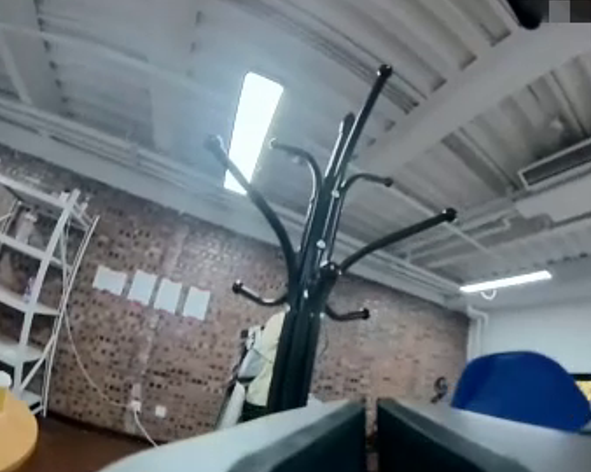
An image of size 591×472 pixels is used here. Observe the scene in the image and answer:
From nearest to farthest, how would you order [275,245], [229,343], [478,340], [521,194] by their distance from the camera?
1. [521,194]
2. [229,343]
3. [275,245]
4. [478,340]

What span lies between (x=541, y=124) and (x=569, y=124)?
0.20m

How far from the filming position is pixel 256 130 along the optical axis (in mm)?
1446

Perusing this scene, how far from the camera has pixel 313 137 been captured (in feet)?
6.98

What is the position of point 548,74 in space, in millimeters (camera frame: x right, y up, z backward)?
(1331, 990, -958)

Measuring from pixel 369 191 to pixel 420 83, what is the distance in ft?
4.00

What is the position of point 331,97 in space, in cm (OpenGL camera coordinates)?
(21.4, 96.0, -173.0)

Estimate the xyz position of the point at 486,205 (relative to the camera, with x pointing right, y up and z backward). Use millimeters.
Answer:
(1715, 331, -2010)

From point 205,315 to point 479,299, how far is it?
3705 mm

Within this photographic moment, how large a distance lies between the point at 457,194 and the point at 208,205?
2.47 meters

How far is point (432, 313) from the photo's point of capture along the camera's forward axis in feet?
11.54

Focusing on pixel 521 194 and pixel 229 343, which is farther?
pixel 229 343

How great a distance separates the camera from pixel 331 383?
2.67 meters

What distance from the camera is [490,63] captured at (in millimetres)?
1020

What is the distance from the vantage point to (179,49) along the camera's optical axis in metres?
1.54

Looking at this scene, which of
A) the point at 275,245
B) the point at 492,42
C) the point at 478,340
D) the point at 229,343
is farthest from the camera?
the point at 478,340

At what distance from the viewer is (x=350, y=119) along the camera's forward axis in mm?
501

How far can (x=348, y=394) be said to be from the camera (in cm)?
269.0

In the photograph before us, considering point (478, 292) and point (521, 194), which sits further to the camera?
point (478, 292)

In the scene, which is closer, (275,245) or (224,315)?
(224,315)

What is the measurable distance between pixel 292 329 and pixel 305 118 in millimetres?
1933

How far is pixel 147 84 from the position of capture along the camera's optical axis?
201.9 cm

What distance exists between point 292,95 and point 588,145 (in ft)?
6.41
